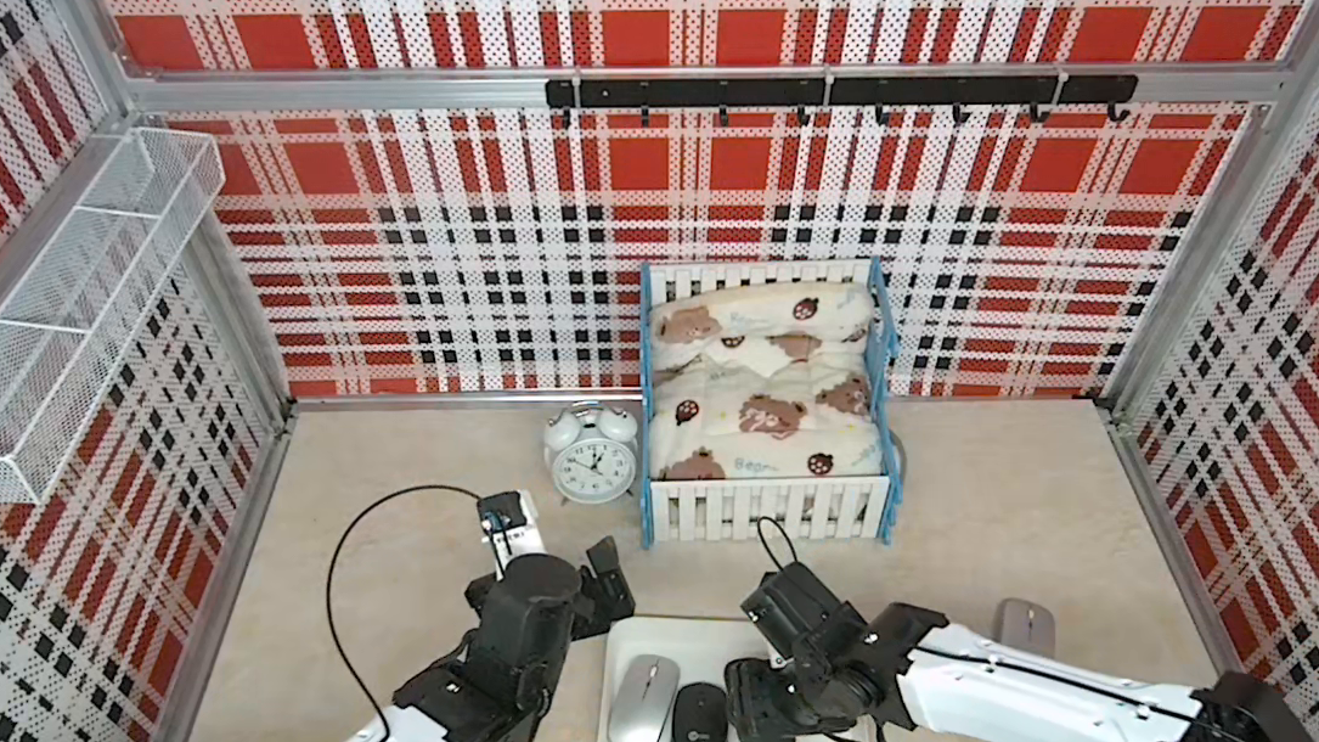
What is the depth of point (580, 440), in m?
1.040
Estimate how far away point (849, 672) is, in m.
0.638
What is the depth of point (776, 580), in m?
0.695
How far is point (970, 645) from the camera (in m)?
0.598
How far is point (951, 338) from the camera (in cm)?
121.7
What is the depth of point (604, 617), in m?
0.759
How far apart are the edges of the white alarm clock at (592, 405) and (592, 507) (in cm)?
13.0
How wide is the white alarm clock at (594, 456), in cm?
11.0
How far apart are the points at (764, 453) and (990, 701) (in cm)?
54.4
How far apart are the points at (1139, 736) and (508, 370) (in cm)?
97.2
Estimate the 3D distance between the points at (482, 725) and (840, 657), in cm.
25.8
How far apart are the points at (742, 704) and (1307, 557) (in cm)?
62.8
